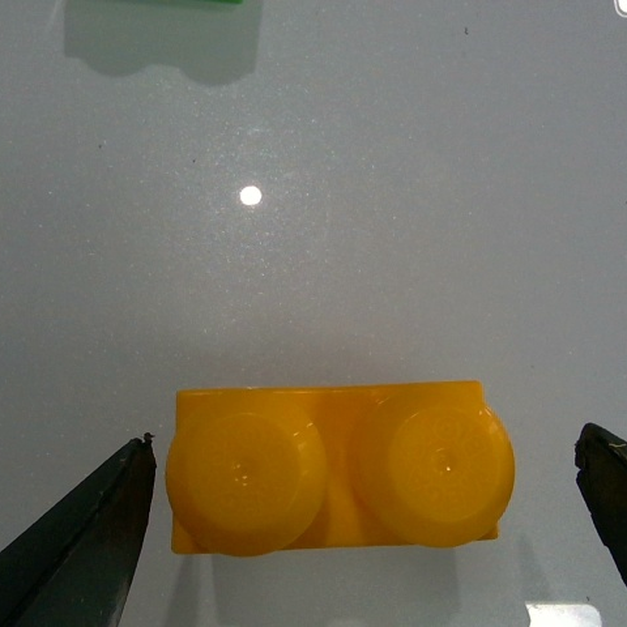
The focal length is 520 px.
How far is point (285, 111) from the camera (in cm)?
16.8
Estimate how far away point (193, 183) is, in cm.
16.1
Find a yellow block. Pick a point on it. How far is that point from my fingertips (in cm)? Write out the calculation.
Where the fingertips would meet: at (349, 430), depth ≈ 10.2 cm
Yellow block: at (276, 469), depth ≈ 8.3 cm
Forward = object depth - fingertip depth = 8.3 - 10.2 = -1.9 cm
Right of the fingertips ≈ -1.3 cm
Down from the fingertips ≈ 0.2 cm
Straight-line distance = √(forward² + right² + down²) = √((-1.9)² + (-1.3)² + 0.2²) = 2.3 cm
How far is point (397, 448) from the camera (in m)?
0.08
